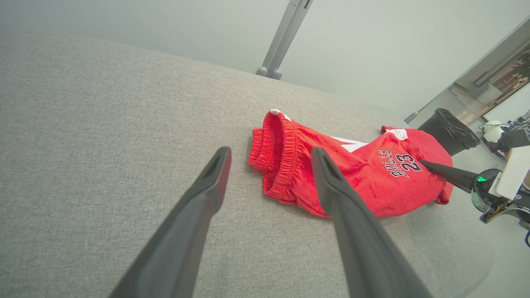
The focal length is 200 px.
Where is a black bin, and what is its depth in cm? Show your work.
Pixel: (449, 131)
Edge pixels: (430, 117), (467, 149)
Size in the image = sqrt((467 - 430)^2 + (149 - 117)^2) = 49 px
Real size ≈ 25.0 cm
Distance from the camera = focal length * real size / size in the image = 200 * 25.0 / 49 = 102.0 cm
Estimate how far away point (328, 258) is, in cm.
24.6
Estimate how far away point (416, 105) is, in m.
1.157
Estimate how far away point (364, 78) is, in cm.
91.8
